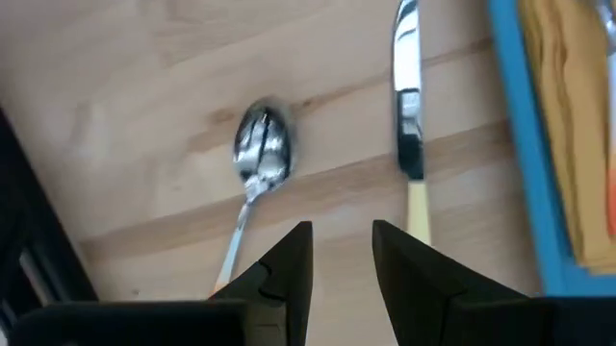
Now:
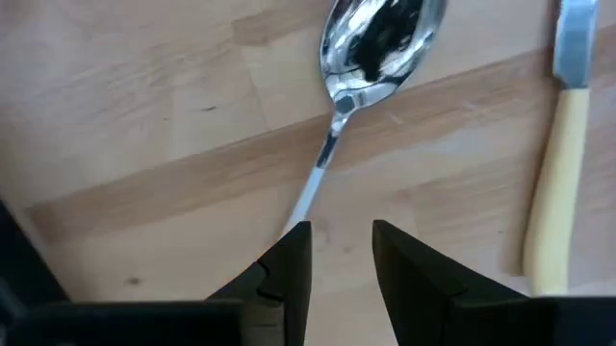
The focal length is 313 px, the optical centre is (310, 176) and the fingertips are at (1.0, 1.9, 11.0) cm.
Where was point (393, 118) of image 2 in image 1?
[291, 197]
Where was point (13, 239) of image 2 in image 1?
[67, 252]
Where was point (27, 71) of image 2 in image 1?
[84, 165]
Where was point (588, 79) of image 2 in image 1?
[425, 173]
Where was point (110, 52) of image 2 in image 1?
[124, 154]
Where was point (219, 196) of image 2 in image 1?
[183, 242]
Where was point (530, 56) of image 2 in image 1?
[382, 158]
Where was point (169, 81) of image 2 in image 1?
[155, 171]
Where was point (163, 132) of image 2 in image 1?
[151, 200]
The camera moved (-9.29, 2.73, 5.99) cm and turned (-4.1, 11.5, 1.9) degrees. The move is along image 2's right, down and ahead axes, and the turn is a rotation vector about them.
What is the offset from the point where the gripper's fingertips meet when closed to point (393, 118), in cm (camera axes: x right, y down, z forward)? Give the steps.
Match in image 1: (291, 197)
Lens distortion: small
Without the rotation = (291, 197) rotated by (4.1, -11.5, -1.9) degrees = (227, 177)
Shift in x = 227 - 393 = -166 px
Pixels from centre = 227 - 310 = -83 px
Depth = (focal length * move right - pixels from centre * move ahead) / shift = (313 * (-9.29) - (-83) * 5.99) / (-166) = (-2907.77 - (-497.17)) / (-166) = -2410.6 / (-166) = 14.5 cm
Right of the camera = (x - centre x) * depth / focal length = (393 - 310) * 14.5 / 313 = 3.8 cm
Down from the camera = (y - centre y) * depth / focal length = (118 - 176) * 14.5 / 313 = -2.7 cm
From the fingertips = (right, down, depth) - fingertips = (3.8, -2.7, 14.5) - (1.0, 1.9, 11.0) = (2.8, -4.6, 3.5) cm
Would closing now pinch that exact spot? no
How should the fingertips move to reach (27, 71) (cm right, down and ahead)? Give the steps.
Match in image 1: (84, 165)
Lens distortion: small
Without the rotation = (84, 165) rotated by (4.1, -11.5, -1.9) degrees = (-32, 148)
Shift in y = 148 - 71 = 77 px
Pixels from centre = 148 - 176 = -28 px
Depth = (focal length * move down - pixels from centre * move ahead) / shift = (313 * 2.73 - (-28) * 5.99) / 77 = (854.49 - (-167.72)) / 77 = 1022.21 / 77 = 13.3 cm
Right of the camera ~ -12.2 cm
Down from the camera ~ -4.5 cm
From the fingertips = (right, down, depth) - fingertips = (-12.2, -4.5, 13.3) - (1.0, 1.9, 11.0) = (-13.2, -6.4, 2.3) cm
Would closing now pinch that exact spot? no
